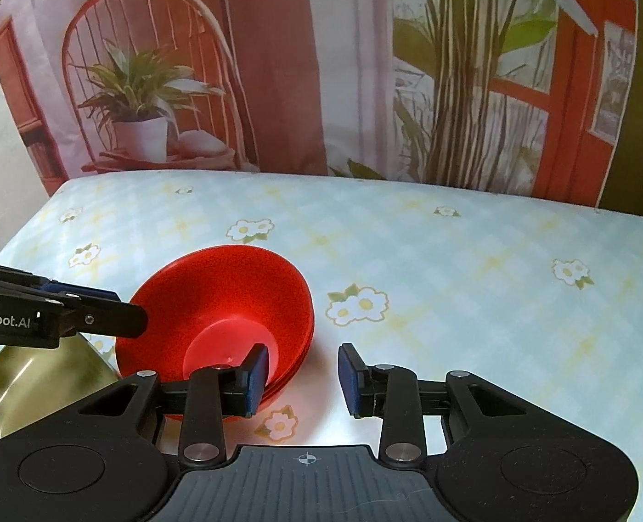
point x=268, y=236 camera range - 0.328 meters
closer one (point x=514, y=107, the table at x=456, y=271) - The table at x=456, y=271
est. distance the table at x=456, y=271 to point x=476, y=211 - 0.100 meters
